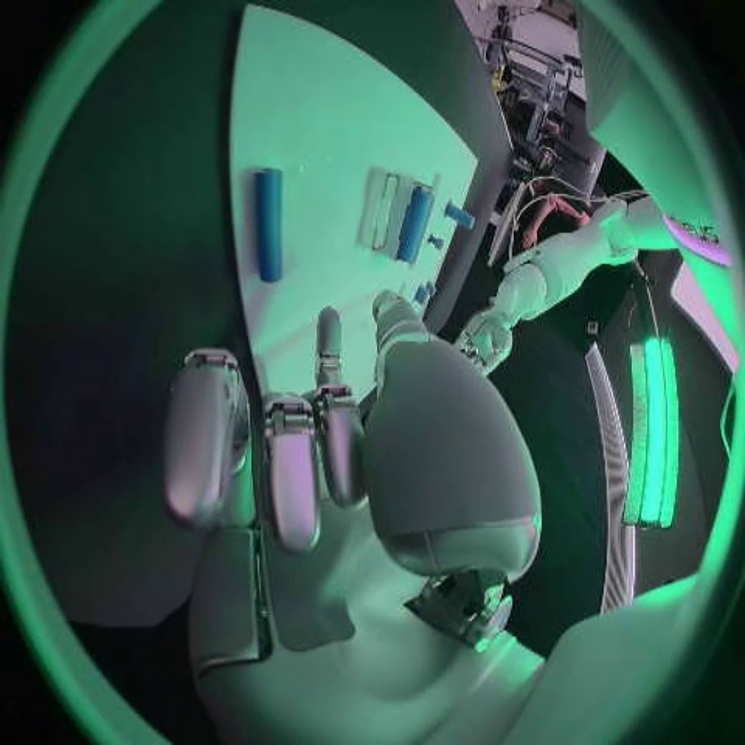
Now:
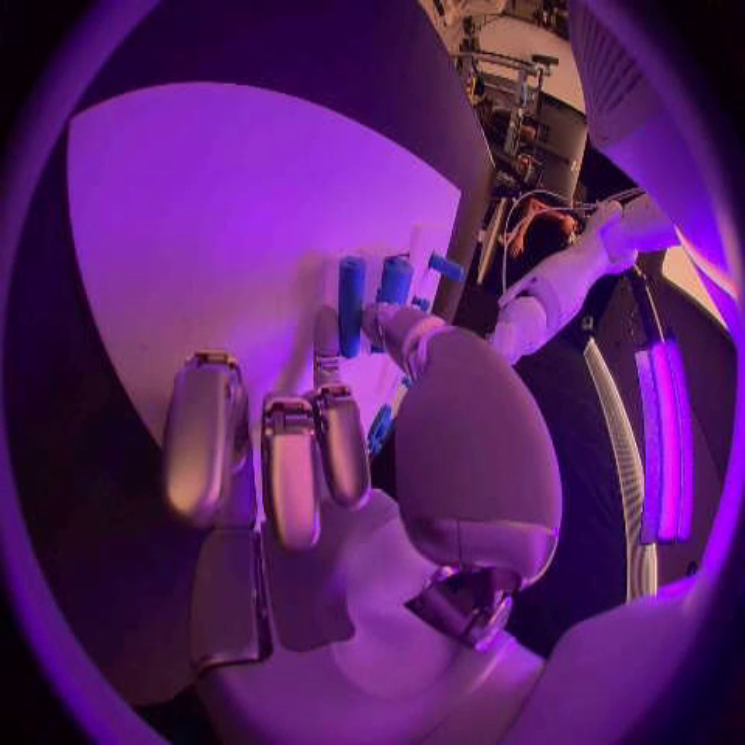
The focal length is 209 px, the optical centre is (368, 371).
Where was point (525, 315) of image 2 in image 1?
[527, 282]
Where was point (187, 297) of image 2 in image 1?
[286, 151]
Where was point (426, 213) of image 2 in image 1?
[445, 165]
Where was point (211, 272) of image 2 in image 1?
[304, 143]
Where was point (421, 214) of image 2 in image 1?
[441, 165]
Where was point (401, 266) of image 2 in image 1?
[424, 190]
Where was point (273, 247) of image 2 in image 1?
[342, 145]
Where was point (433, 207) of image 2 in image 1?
[452, 163]
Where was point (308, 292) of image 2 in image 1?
[357, 188]
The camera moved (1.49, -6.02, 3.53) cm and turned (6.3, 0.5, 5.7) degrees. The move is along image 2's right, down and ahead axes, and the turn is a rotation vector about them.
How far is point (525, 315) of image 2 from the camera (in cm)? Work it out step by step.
Same point in image 1: (527, 282)
Lens distortion: too large to triangulate
Depth by eye ≈ 33.6 cm
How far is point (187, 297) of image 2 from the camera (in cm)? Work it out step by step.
Same point in image 1: (286, 151)
Lens distortion: too large to triangulate
Depth by eye ≈ 6.1 cm
